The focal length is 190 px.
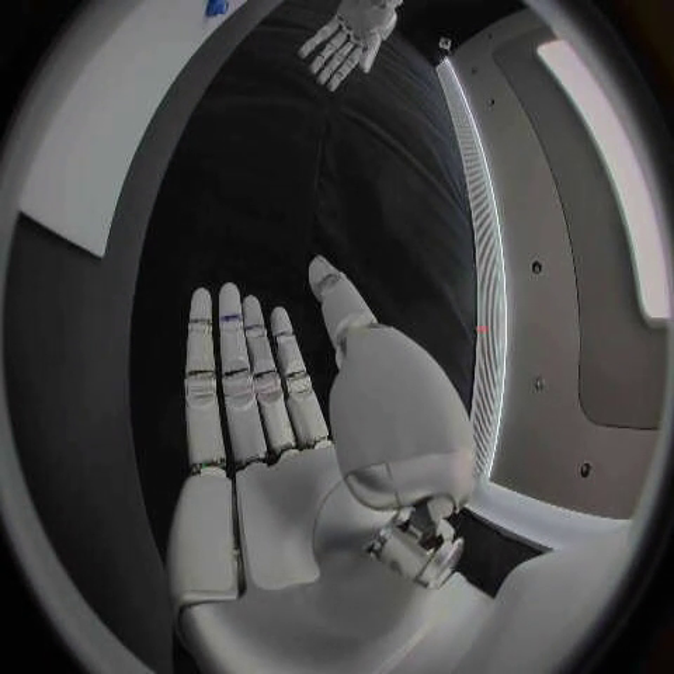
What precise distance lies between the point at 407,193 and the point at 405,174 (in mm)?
97

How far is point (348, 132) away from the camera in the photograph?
67.4 centimetres

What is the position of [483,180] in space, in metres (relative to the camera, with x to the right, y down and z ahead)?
(1.316, -1.099, 1.125)

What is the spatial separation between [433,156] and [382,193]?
2.377 ft

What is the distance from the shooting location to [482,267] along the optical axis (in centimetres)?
118.7

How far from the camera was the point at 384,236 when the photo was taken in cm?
78.2

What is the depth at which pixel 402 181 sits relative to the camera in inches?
33.14

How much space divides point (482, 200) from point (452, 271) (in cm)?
77.5

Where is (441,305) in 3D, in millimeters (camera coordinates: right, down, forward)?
(636, -145, 1003)

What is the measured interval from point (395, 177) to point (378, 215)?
0.26 m

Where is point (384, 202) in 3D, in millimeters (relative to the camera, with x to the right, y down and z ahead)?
(233, -499, 779)

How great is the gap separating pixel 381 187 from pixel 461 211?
913mm

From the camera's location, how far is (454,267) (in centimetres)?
107.7

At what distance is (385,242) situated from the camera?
785 millimetres

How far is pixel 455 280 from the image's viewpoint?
1083 millimetres

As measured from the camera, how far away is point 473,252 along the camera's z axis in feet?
4.10

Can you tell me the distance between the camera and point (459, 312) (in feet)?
3.62

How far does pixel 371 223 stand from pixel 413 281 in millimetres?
322
